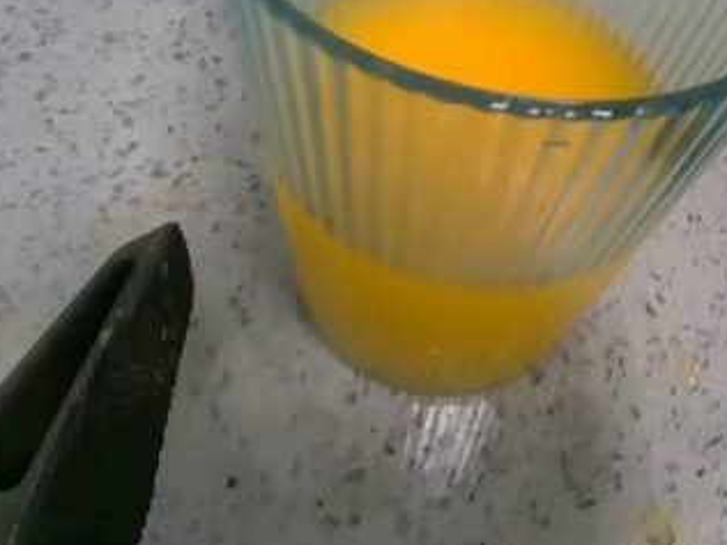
distance from camera to the spot at <454, 371> (cm) = 15.0
the spot at <51, 511> distance from viewpoint (cm) = 7.6
the spot at <500, 369> to the spot at <454, 371> dist (cm) = 1.0
the spot at <5, 428> to the spot at <613, 313> straight line (cm) = 14.1
lens-to-spot at <5, 428> distance (cm) = 8.2
the spot at <695, 26> camera range (cm) = 11.8
the spot at <613, 313> z-depth (cm) = 18.0
the spot at <500, 369> depth (from camera) (cm) = 15.2
